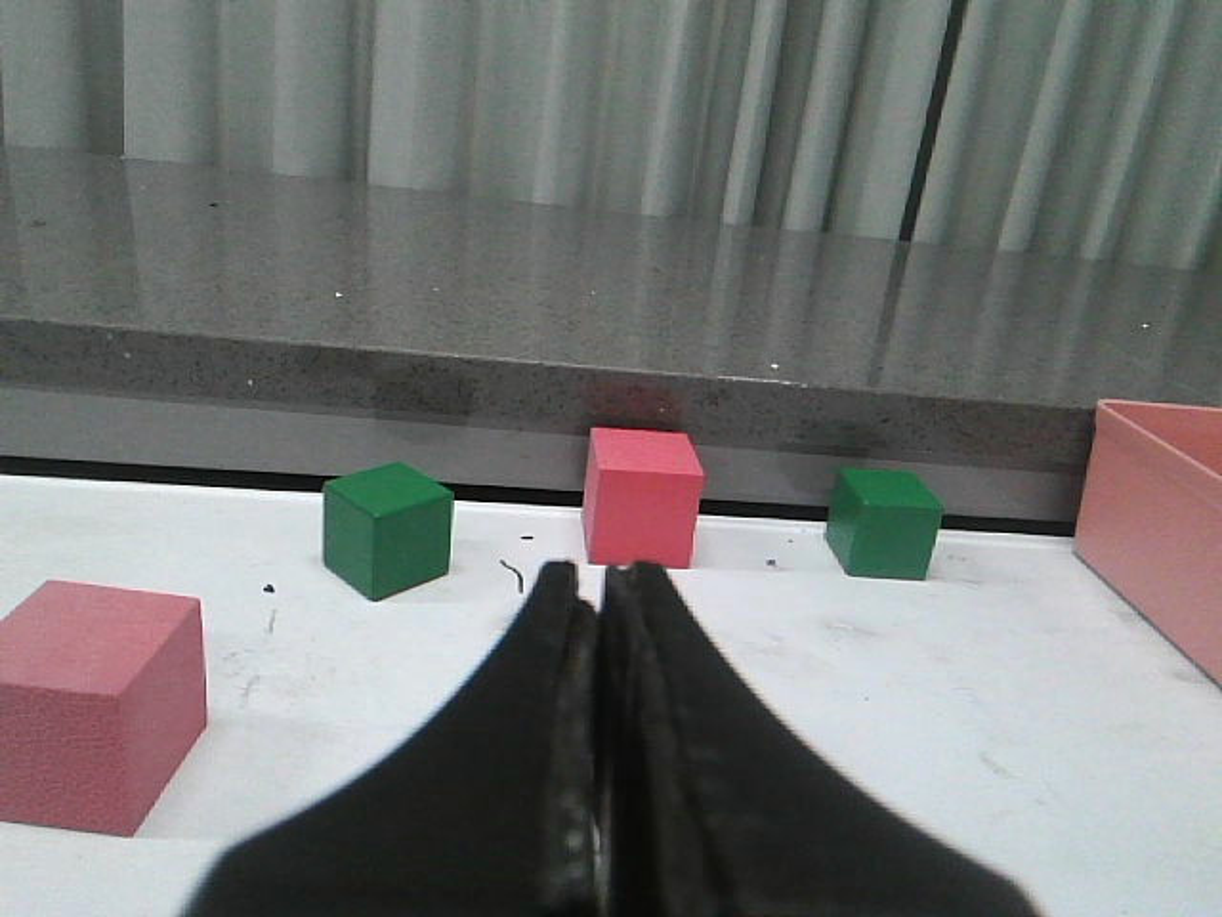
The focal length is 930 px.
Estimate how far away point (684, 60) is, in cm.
109.1
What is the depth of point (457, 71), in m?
1.107
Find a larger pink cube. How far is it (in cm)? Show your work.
Position in the image: (92, 698)
Edges: (104, 585), (104, 831)
Size in the image = 831 - 585 = 246 px
Actual size ≈ 8.6 cm
Distance from the camera = focal length · actual size / size in the image = 930 · 8.6 / 246 = 32.5 cm
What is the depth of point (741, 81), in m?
1.121
